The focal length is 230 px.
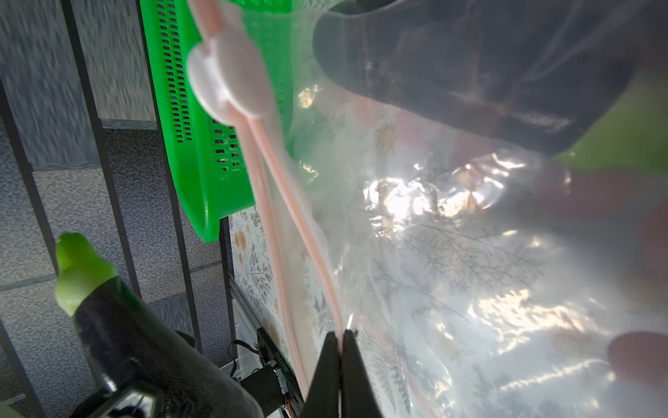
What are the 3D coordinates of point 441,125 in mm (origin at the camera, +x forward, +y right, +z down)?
(132, 59, -45)

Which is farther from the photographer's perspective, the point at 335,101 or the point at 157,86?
the point at 157,86

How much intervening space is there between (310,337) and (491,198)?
255 millimetres

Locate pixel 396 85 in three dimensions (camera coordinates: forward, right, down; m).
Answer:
(0.150, 0.038, -0.074)

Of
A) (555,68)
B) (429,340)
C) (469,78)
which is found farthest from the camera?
(429,340)

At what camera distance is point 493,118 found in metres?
0.113

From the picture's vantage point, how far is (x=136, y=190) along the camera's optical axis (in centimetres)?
45.7

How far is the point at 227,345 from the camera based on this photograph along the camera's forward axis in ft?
2.187

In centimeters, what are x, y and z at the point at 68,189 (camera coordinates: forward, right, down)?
(39.9, -46.0, -3.4)

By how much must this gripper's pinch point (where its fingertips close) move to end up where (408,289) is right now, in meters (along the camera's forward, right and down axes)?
(0.073, 0.050, 0.002)

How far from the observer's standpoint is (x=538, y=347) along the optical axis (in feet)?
0.371

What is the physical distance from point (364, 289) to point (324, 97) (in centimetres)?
16.1

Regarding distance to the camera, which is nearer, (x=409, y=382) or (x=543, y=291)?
(x=543, y=291)

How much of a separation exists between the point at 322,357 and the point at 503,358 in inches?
4.32

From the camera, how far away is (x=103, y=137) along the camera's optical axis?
1.352 ft

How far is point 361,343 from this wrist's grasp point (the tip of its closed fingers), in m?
0.143

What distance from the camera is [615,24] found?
0.080 metres

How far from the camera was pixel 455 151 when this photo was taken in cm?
12.8

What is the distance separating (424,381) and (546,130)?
164 mm

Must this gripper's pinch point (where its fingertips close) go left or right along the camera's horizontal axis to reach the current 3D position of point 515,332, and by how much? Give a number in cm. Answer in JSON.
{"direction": "right", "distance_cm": 9.1}

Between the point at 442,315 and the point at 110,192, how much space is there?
0.575m

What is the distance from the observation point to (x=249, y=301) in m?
0.497

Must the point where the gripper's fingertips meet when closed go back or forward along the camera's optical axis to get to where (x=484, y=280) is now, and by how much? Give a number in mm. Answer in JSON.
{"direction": "forward", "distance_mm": 33}

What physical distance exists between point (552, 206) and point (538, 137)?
2.9 centimetres

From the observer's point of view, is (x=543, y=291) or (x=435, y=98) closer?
(x=543, y=291)

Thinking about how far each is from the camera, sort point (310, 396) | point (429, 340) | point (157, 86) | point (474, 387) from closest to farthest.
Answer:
1. point (310, 396)
2. point (474, 387)
3. point (429, 340)
4. point (157, 86)

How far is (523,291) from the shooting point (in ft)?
0.375
